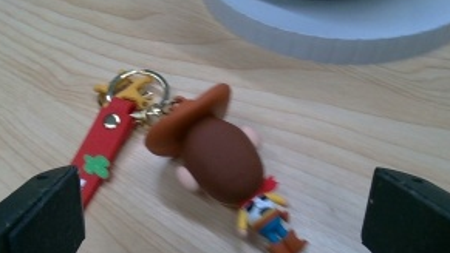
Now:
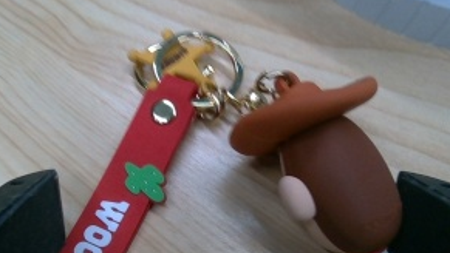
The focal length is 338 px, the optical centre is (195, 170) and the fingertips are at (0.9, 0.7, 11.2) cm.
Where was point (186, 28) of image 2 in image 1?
[134, 67]
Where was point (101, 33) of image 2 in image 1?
[77, 77]
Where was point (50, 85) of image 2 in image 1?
[42, 113]
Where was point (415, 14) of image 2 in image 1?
[292, 41]
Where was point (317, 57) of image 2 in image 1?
[227, 78]
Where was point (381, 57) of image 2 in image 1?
[274, 73]
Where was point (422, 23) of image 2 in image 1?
[299, 47]
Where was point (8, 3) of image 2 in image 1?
[16, 64]
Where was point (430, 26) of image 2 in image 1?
[305, 49]
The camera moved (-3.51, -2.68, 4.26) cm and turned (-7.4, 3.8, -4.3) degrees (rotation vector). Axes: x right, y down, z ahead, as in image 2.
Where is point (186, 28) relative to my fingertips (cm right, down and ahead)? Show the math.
In image 1: (134, 67)
Lens distortion: small
Corrected for the turn = (134, 67) rotated by (7.4, -3.8, 4.3) degrees = (117, 10)
Disparity in x = 117 - 186 = -69 px
Pixels from centre = 117 - 195 = -78 px
Depth = (focal length × move right - pixels from centre × move ahead) / disparity = (338 × (-3.51) - (-78) × 4.26) / (-69) = (-1186.38 - (-332.28)) / (-69) = -854.1 / (-69) = 12.4 cm
Right of the camera = (x - centre x) × depth / focal length = (186 - 195) × 12.4 / 338 = -0.3 cm
Down from the camera = (y - centre y) × depth / focal length = (28 - 170) × 12.4 / 338 = -5.2 cm
From the fingertips = (right, down, depth) - fingertips = (-0.3, -5.2, 12.4) - (0.9, 0.7, 11.2) = (-1.2, -5.9, 1.2) cm
Between the fingers? no
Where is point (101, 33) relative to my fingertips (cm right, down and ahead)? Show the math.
In image 1: (77, 77)
Lens distortion: small
Corrected for the turn = (77, 77) rotated by (7.4, -3.8, 4.3) degrees = (54, 15)
Disparity in x = 54 - 101 = -47 px
Pixels from centre = 54 - 195 = -141 px
Depth = (focal length × move right - pixels from centre × move ahead) / disparity = (338 × (-3.51) - (-141) × 4.26) / (-47) = (-1186.38 - (-600.66)) / (-47) = -585.72 / (-47) = 12.5 cm
Right of the camera = (x - centre x) × depth / focal length = (101 - 195) × 12.5 / 338 = -3.5 cm
Down from the camera = (y - centre y) × depth / focal length = (33 - 170) × 12.5 / 338 = -5.1 cm
From the fingertips = (right, down, depth) - fingertips = (-3.5, -5.1, 12.5) - (0.9, 0.7, 11.2) = (-4.4, -5.8, 1.3) cm
Between the fingers? no
